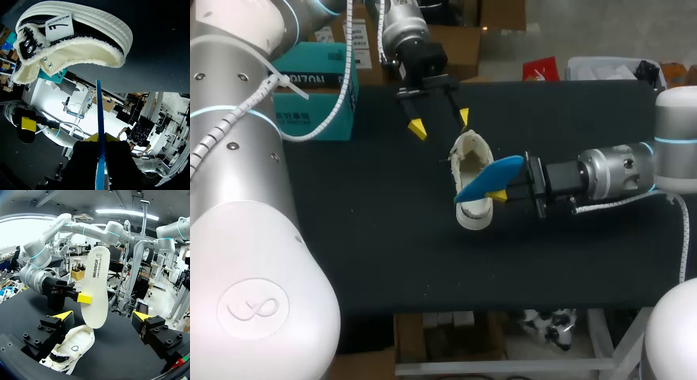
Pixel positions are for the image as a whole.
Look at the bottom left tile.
Query: What's the depth to the shoe @ (71, 348) (cm)? Format: JSON
Result: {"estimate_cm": 21.6}
Query: camera to the surface at (123, 318) longer than camera to the surface at (119, 293)? Format: JSON
Result: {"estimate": false}
Query: Could you estimate how far the surface at (63, 321) is from the camera (cm)? Format: JSON
Result: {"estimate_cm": 8.1}
Query: Tell me how far into the scene the surface at (158, 259) sits, measured from the camera. Report lengths in cm. Format: JSON
Result: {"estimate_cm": 266.0}
